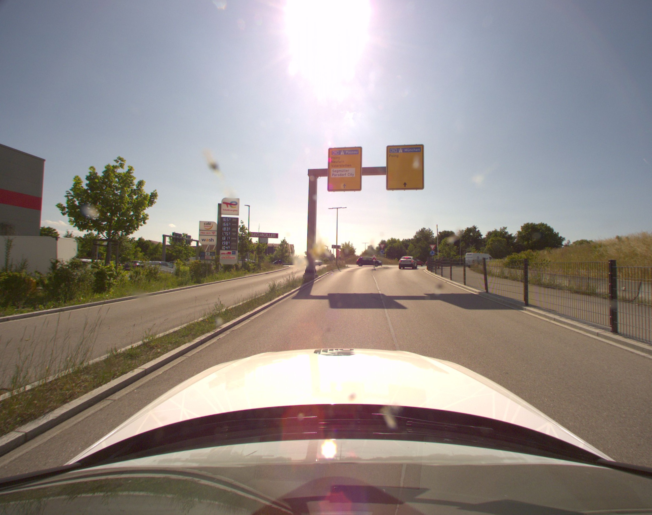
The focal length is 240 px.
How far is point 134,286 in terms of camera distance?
10.2m

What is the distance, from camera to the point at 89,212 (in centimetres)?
946

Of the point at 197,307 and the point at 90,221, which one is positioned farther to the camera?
the point at 90,221

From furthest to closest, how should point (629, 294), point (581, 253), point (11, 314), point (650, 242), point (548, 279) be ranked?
point (581, 253) > point (650, 242) > point (548, 279) > point (629, 294) > point (11, 314)

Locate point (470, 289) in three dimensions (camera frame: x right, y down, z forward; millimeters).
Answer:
(6123, 1419, 10665)

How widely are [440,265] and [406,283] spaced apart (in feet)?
17.8

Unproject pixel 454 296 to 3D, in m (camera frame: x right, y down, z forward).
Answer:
(4.61, 1.48, 9.07)

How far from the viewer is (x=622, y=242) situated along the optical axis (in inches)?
687

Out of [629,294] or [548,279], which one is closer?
[629,294]

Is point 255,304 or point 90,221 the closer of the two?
point 255,304

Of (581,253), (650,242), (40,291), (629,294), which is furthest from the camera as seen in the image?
(581,253)

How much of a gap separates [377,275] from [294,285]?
8.60 m

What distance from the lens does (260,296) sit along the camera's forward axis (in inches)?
340

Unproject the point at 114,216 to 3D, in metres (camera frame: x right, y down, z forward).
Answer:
(-9.19, -1.67, 10.39)

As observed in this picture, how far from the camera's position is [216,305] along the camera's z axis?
763 cm

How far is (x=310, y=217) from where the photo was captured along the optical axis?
16873 mm

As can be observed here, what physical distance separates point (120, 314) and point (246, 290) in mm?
5113

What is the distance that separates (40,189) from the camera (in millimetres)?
19258

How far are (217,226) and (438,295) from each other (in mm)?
17101

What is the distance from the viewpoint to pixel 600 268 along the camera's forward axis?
1484cm

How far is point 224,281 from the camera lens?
14.0 m

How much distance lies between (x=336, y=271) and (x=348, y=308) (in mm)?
16556

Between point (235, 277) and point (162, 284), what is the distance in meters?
5.53
